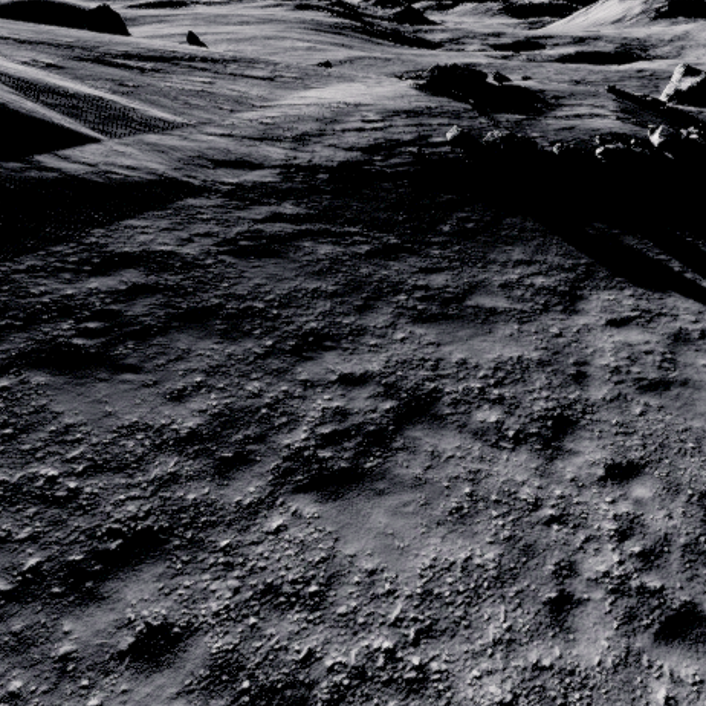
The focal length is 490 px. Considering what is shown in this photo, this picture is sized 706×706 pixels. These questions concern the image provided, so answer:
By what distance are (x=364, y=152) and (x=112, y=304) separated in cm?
1057

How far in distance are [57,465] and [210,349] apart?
2597 mm

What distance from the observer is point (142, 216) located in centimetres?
1121

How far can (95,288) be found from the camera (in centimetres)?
883

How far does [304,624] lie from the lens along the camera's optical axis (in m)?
5.13

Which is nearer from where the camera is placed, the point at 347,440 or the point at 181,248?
the point at 347,440

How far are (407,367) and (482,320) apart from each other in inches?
88.5

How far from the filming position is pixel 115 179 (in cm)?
1201

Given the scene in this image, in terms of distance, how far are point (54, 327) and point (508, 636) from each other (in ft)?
24.5

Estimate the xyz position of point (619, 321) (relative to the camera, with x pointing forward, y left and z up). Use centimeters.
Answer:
(973, -557, 67)

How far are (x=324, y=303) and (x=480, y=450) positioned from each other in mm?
4129

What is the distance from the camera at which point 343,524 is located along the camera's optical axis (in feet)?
19.6

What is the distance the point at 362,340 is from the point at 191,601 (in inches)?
187

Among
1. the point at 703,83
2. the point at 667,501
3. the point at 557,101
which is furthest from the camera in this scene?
the point at 703,83

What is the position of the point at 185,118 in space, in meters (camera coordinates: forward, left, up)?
(17.50, 6.05, 8.59)

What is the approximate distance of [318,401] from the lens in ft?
24.8

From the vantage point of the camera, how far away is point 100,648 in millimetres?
4899

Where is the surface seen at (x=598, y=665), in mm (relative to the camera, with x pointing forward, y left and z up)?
(4934, -2401, -3000)

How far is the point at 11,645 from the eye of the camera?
15.9 ft

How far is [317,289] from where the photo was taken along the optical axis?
9.76 m

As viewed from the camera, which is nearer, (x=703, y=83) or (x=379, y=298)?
(x=379, y=298)

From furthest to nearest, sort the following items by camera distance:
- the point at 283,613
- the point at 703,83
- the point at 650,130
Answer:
the point at 703,83
the point at 650,130
the point at 283,613

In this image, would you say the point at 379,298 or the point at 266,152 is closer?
the point at 379,298
